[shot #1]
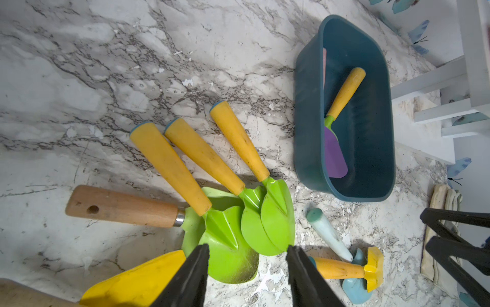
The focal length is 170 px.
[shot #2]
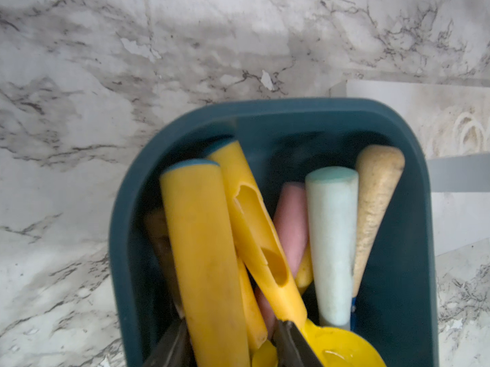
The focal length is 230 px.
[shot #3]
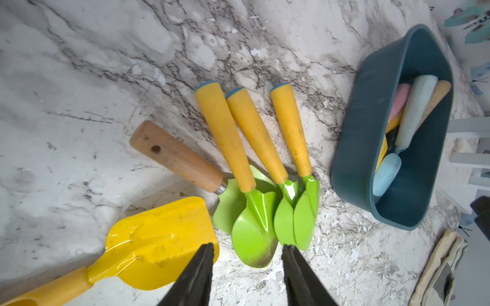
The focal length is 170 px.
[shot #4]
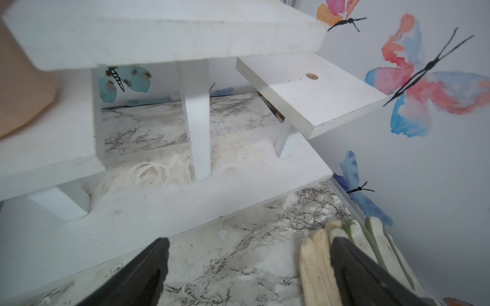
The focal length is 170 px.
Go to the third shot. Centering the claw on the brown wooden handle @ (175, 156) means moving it 5.7 centimeters left and 2.7 centimeters up.
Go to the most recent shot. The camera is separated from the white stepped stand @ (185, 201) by 24.9 centimeters.
